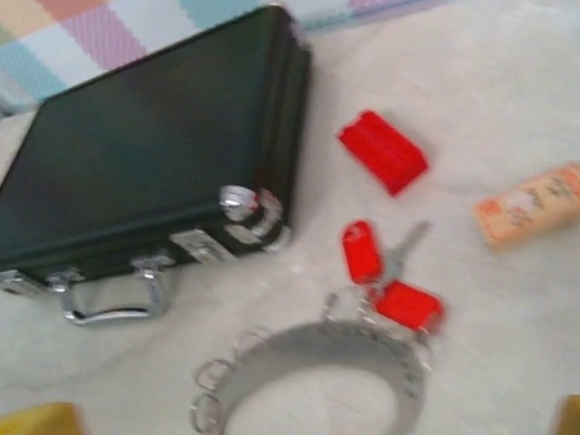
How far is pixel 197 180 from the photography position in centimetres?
33.5

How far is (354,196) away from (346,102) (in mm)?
95

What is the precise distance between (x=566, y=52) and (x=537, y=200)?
12.7cm

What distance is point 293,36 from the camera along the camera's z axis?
1.352ft

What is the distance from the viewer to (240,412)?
30.3 cm

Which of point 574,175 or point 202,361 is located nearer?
point 574,175

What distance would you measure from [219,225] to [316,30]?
0.890 ft

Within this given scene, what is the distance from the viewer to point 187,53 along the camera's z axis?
0.437 m

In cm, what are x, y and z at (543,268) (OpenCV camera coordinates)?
(13.3, 2.7, 25.9)

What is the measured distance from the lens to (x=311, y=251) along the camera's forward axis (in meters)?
0.343

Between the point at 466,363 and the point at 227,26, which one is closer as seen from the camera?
the point at 466,363

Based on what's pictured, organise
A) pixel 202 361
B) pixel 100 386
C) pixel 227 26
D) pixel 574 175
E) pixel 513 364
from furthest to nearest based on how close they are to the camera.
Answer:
pixel 227 26 > pixel 100 386 > pixel 202 361 > pixel 574 175 > pixel 513 364

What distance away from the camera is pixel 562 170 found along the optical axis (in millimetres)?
267

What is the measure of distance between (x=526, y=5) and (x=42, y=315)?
0.469 metres

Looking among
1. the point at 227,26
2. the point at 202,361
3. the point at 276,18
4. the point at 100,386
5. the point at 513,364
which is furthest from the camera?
the point at 227,26

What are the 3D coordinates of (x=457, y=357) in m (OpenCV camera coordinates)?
(0.087, 0.073, 0.256)

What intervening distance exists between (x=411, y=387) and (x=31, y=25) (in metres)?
0.626

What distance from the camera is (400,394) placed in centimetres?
26.1

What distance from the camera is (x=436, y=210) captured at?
0.311m

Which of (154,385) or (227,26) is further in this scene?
(227,26)

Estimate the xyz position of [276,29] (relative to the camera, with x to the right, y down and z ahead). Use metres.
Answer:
(-0.010, -0.144, 0.395)

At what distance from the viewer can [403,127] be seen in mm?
363

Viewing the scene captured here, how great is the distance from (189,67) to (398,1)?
201 mm
